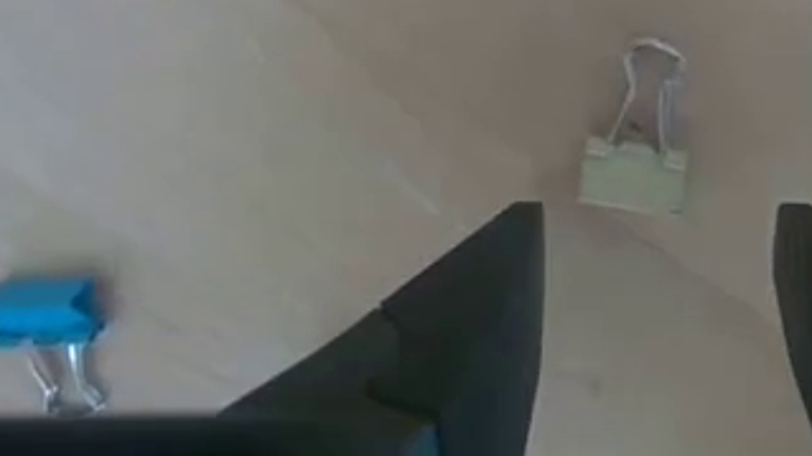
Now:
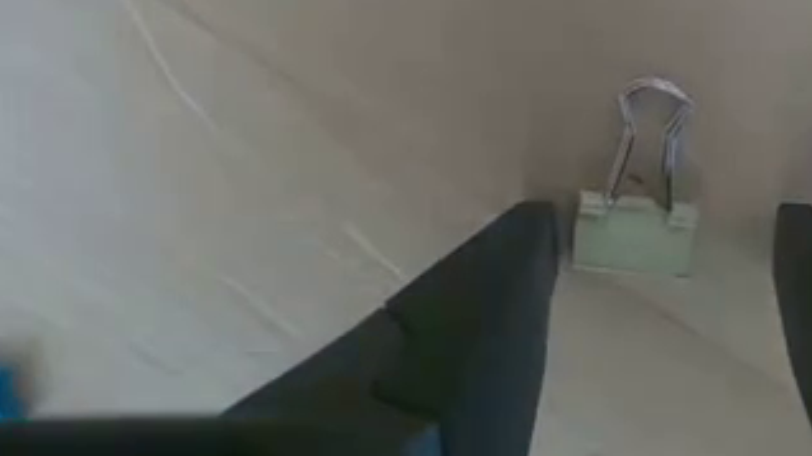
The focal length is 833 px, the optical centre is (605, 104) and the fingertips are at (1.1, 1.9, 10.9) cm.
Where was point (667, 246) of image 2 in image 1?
[662, 185]
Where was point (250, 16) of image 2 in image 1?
out of view
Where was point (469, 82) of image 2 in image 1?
[498, 44]
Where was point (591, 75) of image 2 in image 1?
[600, 38]
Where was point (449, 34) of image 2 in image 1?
[481, 3]
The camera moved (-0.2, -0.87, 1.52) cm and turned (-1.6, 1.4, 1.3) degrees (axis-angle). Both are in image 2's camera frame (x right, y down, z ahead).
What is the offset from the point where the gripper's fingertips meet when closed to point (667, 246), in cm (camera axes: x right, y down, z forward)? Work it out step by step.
In image 1: (662, 185)
Lens distortion: small
Without the rotation = (662, 185) rotated by (1.6, -1.4, -1.3) degrees = (643, 160)
Disparity in y = 160 - 246 = -86 px
Pixels from centre = 160 - 104 = 56 px
Depth = (focal length * move down - pixels from centre * move ahead) / disparity = (833 * (-0.87) - 56 * 1.52) / (-86) = (-724.71 - 85.12) / (-86) = -809.83 / (-86) = 9.4 cm
Right of the camera = (x - centre x) * depth / focal length = (667 - 605) * 9.4 / 833 = 0.7 cm
Down from the camera = (y - centre y) * depth / focal length = (246 - 104) * 9.4 / 833 = 1.6 cm
From the fingertips = (right, down, depth) - fingertips = (0.7, 1.6, 9.4) - (1.1, 1.9, 10.9) = (-0.4, -0.3, -1.5) cm
Between the fingers? yes
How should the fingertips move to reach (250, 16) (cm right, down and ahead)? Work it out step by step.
In image 1: out of view, so can't triangulate
Depth: about 9.1 cm
Right of the camera = (x - centre x) * depth / focal length = (250 - 605) * 9.1 / 833 = -3.9 cm
Down from the camera = (y - centre y) * depth / focal length = (16 - 104) * 9.1 / 833 = -1.0 cm
From the fingertips = (right, down, depth) - fingertips = (-3.9, -1.0, 9.1) - (1.1, 1.9, 10.9) = (-5.0, -2.9, -1.8) cm
Between the fingers? no
